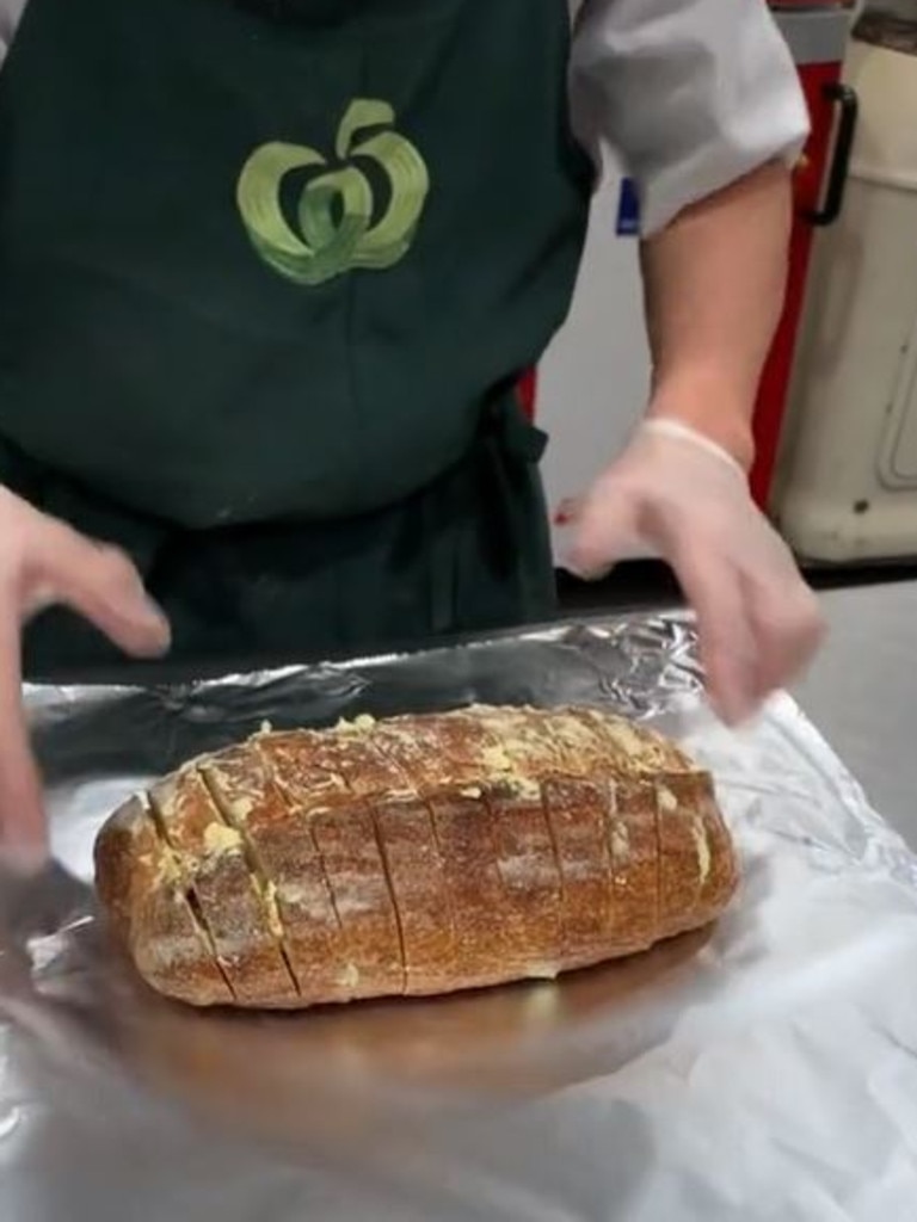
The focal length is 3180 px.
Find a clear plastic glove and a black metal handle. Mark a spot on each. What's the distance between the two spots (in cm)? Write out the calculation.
Clear plastic glove: at (705, 560), depth: about 159.7 cm
Black metal handle: at (838, 154), depth: about 299.9 cm
Difference in the image plane: about 46.8 cm
Depth difference = 299.9 - 159.7 = 140.2 cm
Distance = sqrt(difference in the image plane^2 + depth difference^2) = sqrt(46.8^2 + 140.2^2) = 147.8 cm
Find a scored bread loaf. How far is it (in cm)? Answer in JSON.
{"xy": [413, 858], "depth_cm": 152.7}
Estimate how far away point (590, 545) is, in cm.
157.7
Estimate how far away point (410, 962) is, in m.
1.514
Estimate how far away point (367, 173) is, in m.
1.620
